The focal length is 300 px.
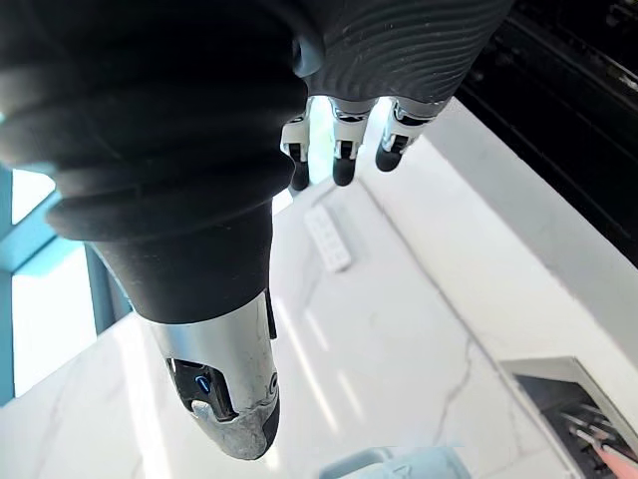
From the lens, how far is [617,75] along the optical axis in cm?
29.4

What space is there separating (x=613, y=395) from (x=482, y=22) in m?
0.283

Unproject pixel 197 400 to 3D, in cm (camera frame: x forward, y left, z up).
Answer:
(7.5, 2.8, -3.7)

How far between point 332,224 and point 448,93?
2.607ft

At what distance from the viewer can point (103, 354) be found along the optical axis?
1.045 m

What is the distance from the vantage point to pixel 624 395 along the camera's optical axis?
200mm

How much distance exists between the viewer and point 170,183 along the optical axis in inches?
1.95

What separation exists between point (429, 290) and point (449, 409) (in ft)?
0.849

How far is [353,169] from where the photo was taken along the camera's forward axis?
0.575 ft

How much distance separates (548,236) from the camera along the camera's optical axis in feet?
0.711

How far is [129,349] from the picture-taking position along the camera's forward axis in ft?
3.258

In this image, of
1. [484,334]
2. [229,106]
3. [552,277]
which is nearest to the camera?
[229,106]

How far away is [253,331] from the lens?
0.074 meters

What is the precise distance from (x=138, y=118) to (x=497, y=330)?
529 millimetres

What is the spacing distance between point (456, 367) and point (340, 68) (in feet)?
2.399

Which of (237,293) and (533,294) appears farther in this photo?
(533,294)

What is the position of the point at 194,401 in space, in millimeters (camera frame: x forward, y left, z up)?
(75, 29, -38)

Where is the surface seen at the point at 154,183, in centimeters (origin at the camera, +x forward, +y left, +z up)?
(4.9, 2.5, 1.1)

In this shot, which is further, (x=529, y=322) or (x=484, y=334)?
(x=484, y=334)

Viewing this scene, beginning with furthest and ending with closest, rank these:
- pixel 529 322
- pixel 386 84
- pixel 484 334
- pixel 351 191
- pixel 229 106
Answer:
pixel 351 191 > pixel 484 334 > pixel 529 322 > pixel 386 84 > pixel 229 106

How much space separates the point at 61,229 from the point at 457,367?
761mm

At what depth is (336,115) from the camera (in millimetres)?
134

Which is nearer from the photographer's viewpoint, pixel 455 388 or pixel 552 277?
pixel 552 277
